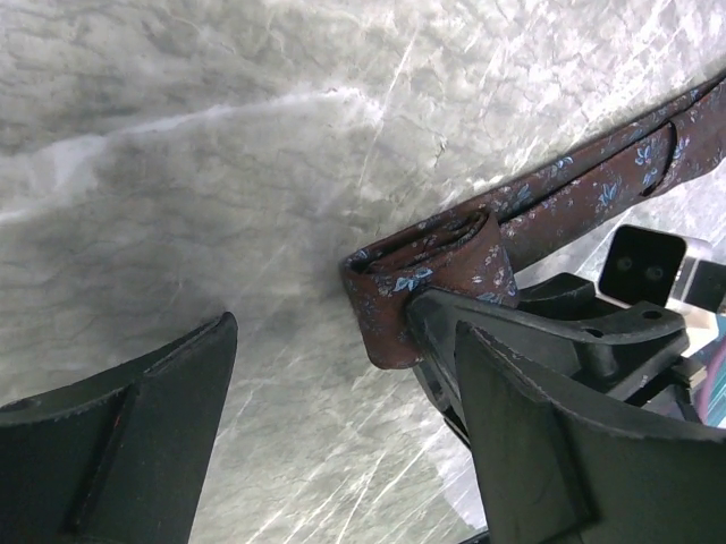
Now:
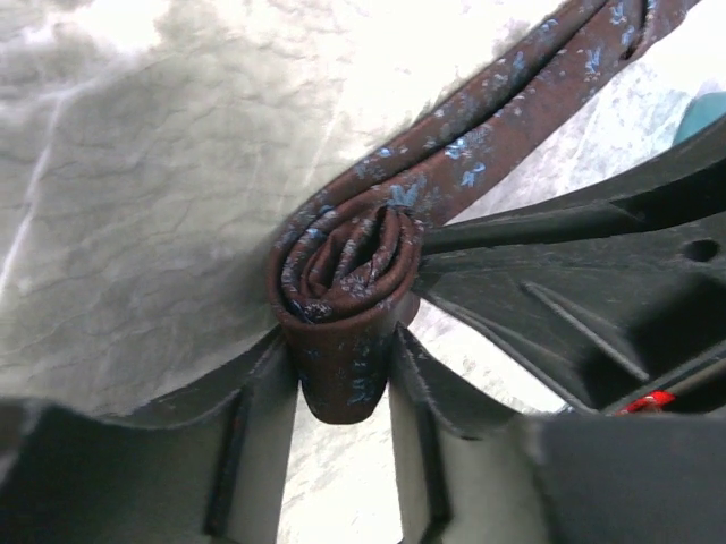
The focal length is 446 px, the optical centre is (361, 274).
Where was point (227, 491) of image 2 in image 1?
on the gripper
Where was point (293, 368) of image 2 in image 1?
on the gripper
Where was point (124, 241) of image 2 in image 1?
[15, 343]
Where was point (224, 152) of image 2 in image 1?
[143, 278]
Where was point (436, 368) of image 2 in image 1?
on the gripper
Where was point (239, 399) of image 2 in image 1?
on the gripper
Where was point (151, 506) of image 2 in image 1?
on the gripper
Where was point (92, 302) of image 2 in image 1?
out of view
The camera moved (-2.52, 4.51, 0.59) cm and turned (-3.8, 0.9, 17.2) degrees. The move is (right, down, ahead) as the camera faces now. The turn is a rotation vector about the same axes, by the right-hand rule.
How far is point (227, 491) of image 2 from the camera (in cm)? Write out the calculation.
Match in image 1: it moves with the camera, so can't triangulate
Estimated depth ≈ 6.9 cm
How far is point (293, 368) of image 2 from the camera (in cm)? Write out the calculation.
Match in image 1: it moves with the camera, so can't triangulate
Estimated depth ≈ 12.9 cm
